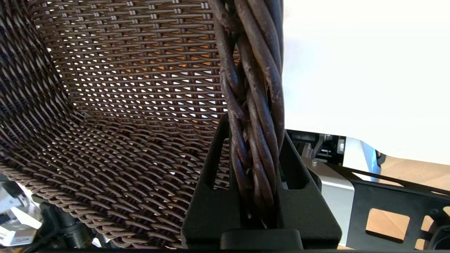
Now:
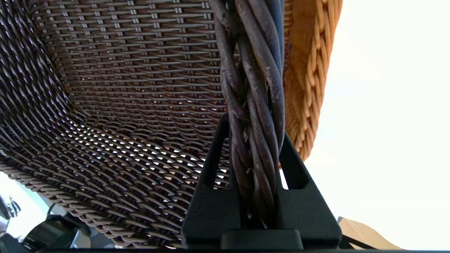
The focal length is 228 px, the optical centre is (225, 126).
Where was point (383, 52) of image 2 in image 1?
out of view
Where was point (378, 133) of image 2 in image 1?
[362, 52]
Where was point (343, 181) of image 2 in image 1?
[340, 107]
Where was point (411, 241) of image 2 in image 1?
[413, 155]
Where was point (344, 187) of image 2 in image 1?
[342, 114]
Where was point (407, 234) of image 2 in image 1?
[408, 149]
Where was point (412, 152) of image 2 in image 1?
[395, 63]
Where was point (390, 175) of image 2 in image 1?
[380, 91]
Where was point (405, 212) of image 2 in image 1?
[402, 127]
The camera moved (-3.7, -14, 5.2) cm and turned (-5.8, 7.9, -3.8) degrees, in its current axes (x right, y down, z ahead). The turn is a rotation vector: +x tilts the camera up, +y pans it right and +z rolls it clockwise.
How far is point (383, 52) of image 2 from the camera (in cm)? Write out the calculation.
Match in image 1: out of view, so can't triangulate
Depth: about 25.8 cm
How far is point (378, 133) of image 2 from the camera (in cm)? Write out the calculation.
Match in image 1: (362, 52)
Lens distortion: small
Corrected for the turn = (362, 52) rotated by (5.8, -7.9, 3.8) degrees = (331, 40)
Disparity in y = 40 - 133 = -93 px
Pixels from centre = 40 - 126 = -86 px
Depth = (focal length * move down - pixels from centre * move ahead) / disparity = (228 * (-14) - (-86) * 5.2) / (-93) = (-3192 - (-447.2)) / (-93) = -2744.8 / (-93) = 29.5 cm
